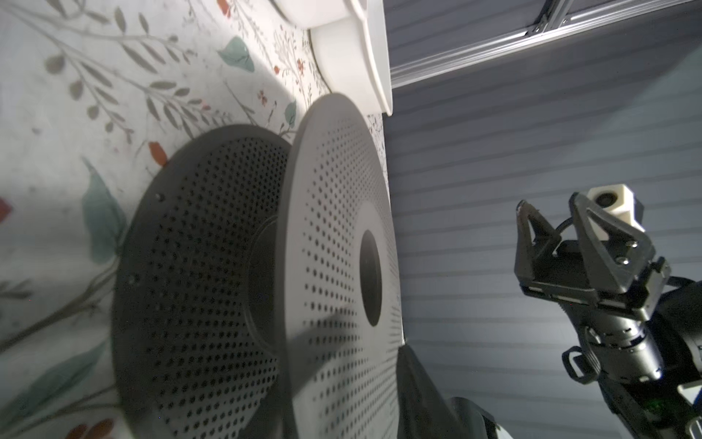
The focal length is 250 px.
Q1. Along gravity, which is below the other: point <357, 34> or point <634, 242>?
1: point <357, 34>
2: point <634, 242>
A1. 1

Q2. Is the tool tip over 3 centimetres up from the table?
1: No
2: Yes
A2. 2

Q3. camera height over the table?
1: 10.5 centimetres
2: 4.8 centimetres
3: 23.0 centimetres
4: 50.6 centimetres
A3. 1

